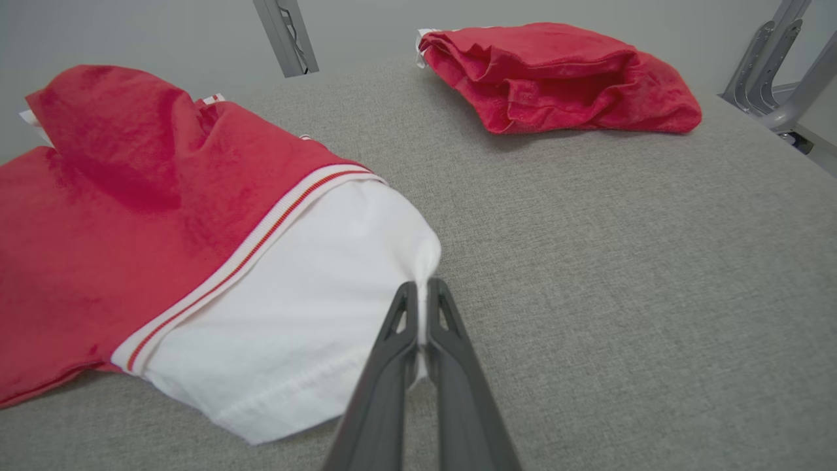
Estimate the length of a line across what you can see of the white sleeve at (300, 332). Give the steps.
Physical span ≈ 11.0 cm
Opposite edges: (207, 416), (425, 220)
Span in pixels = √((425 - 207)² + (416 - 220)²) = 293 px
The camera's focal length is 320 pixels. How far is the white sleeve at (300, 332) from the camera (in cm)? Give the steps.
Distance from the camera = focal length · physical span / span in pixels = 320 · 11.0 / 293 = 12.0 cm
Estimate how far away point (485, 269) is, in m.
0.15
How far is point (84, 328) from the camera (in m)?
0.14
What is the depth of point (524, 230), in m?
0.16
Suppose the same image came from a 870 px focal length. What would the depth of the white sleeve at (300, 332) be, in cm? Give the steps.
Distance from the camera = focal length · physical span / span in pixels = 870 · 11.0 / 293 = 32.7 cm
